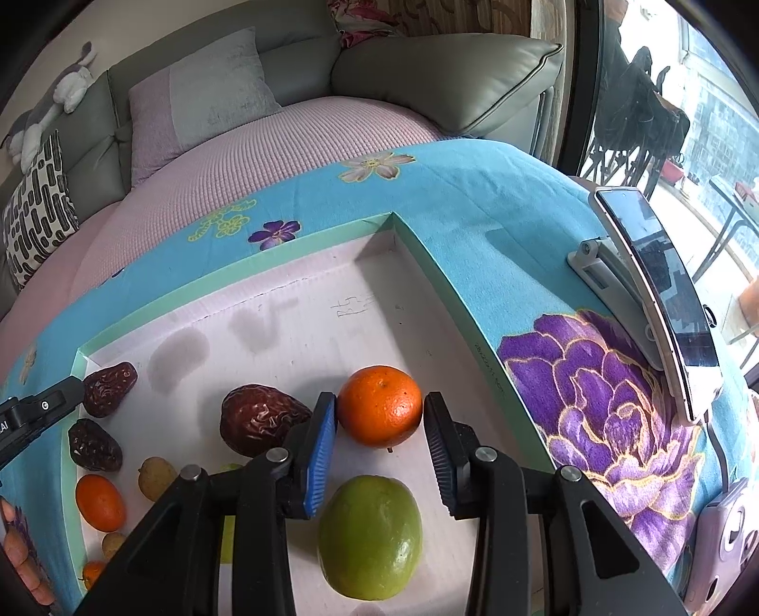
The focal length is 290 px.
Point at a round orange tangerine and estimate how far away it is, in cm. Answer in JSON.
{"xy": [380, 405], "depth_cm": 10.9}
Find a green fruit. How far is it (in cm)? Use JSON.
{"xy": [370, 536], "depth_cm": 7.7}
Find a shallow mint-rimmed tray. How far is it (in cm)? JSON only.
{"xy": [456, 303], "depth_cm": 13.9}
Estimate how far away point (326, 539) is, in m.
0.081
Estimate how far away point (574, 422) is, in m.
0.115
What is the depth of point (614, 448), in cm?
10.3
